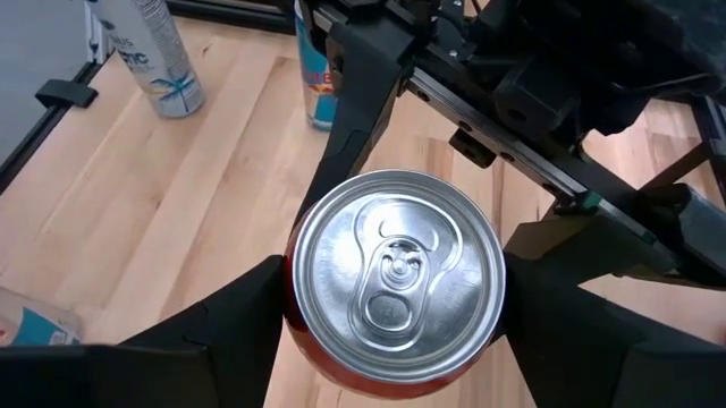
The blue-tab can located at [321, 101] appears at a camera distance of 14.4 inches.
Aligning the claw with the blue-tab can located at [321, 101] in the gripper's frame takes 1.9 inches to the left and 1.0 inches up.
